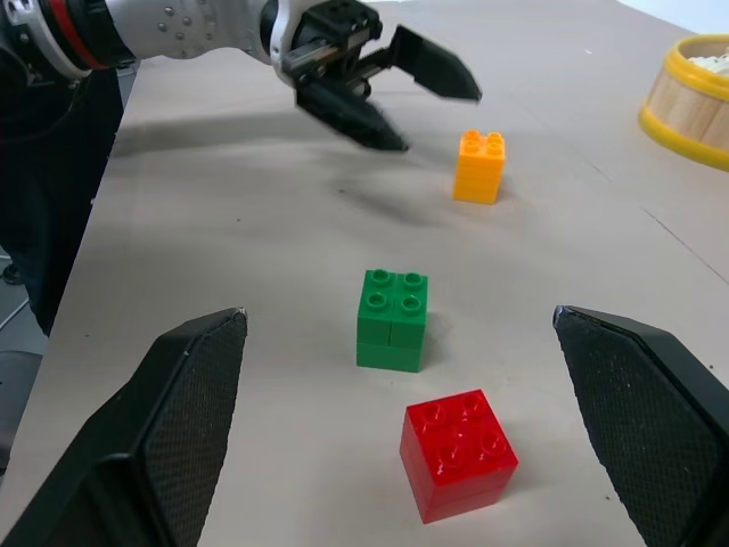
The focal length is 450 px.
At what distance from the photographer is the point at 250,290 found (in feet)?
0.812

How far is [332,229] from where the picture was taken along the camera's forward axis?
28.8 cm

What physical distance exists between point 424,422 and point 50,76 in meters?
0.322

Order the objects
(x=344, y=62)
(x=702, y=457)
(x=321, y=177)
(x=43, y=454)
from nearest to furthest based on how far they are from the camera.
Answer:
(x=702, y=457)
(x=43, y=454)
(x=344, y=62)
(x=321, y=177)

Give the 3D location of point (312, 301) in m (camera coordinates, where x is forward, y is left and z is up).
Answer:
(0.243, 0.024, -0.015)

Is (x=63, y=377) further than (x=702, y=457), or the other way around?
(x=63, y=377)

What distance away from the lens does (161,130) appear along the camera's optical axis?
37.8 cm

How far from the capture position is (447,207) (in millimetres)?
308

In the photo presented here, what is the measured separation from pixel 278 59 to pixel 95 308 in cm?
17.3

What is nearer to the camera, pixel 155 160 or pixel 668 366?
pixel 668 366

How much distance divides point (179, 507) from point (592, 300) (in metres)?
0.243

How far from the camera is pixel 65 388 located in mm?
204

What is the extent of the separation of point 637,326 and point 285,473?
0.460 feet

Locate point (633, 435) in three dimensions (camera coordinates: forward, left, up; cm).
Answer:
(7.4, -4.6, -2.7)

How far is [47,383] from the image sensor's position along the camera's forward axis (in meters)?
0.205

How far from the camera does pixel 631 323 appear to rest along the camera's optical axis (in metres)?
0.083

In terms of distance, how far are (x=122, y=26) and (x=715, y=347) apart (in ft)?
1.242

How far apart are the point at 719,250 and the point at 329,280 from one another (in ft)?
0.822

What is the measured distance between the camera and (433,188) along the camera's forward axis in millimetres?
324

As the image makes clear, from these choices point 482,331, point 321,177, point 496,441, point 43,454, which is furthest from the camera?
point 321,177

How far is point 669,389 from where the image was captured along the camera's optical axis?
6.7cm

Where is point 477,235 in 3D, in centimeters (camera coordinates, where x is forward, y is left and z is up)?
(28.7, -7.6, 2.4)

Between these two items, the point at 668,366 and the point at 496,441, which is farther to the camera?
the point at 496,441
